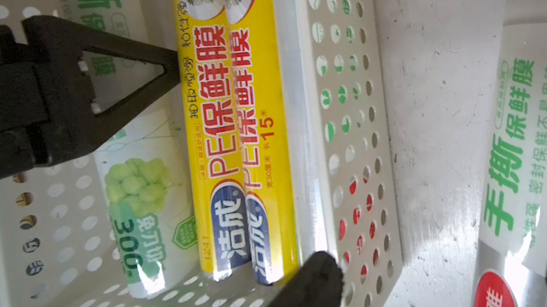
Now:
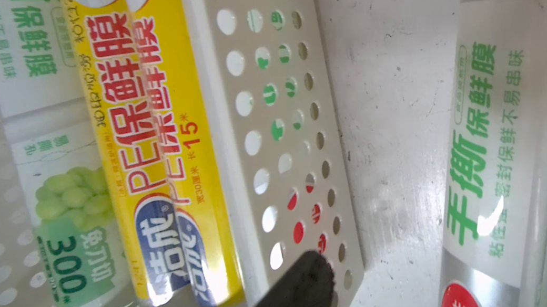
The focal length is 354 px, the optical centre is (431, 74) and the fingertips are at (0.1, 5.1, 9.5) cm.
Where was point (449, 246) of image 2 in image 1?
[486, 238]
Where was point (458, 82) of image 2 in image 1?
[499, 92]
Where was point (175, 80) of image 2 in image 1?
[260, 81]
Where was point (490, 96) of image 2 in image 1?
[528, 104]
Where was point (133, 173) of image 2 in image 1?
[214, 160]
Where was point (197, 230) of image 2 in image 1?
[264, 212]
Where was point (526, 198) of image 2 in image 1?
out of view
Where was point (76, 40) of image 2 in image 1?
[183, 45]
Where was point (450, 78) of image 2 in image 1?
[490, 92]
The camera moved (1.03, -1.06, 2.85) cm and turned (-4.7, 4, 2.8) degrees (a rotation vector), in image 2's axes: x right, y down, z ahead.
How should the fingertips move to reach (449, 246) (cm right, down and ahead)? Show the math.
Same point in image 1: (486, 238)
Lens distortion: small
Without the rotation = (486, 238) rotated by (4.7, -4, -2.8) degrees = (466, 201)
Parallax in y = 201 - 246 = -45 px
Pixels from centre = 201 - 74 = 127 px
Depth = (focal length * move down - pixels from centre * move ahead) / parallax = (354 * (-1.06) - 127 * 2.85) / (-45) = (-375.24 - 361.95) / (-45) = -737.19 / (-45) = 16.4 cm
Right of the camera ~ 0.8 cm
Down from the camera ~ 7.5 cm
From the fingertips = (right, down, depth) - fingertips = (0.8, 7.5, 16.4) - (0.1, 5.1, 9.5) = (0.7, 2.4, 6.9) cm
Between the fingers? no
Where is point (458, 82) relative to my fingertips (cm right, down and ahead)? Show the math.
Same point in image 1: (499, 92)
Lens distortion: small
Without the rotation = (499, 92) rotated by (4.7, -4, -2.8) degrees = (474, 60)
Parallax in y = 60 - 82 = -22 px
Pixels from centre = 60 - 74 = -14 px
Depth = (focal length * move down - pixels from centre * move ahead) / parallax = (354 * (-1.06) - (-14) * 2.85) / (-22) = (-375.24 - (-39.9)) / (-22) = -335.34 / (-22) = 15.2 cm
Right of the camera = (x - centre x) * depth / focal length = (458 - 431) * 15.2 / 354 = 1.2 cm
Down from the camera = (y - centre y) * depth / focal length = (82 - 74) * 15.2 / 354 = 0.3 cm
From the fingertips = (right, down, depth) - fingertips = (1.2, 0.3, 15.2) - (0.1, 5.1, 9.5) = (1.1, -4.8, 5.7) cm
Between the fingers? no
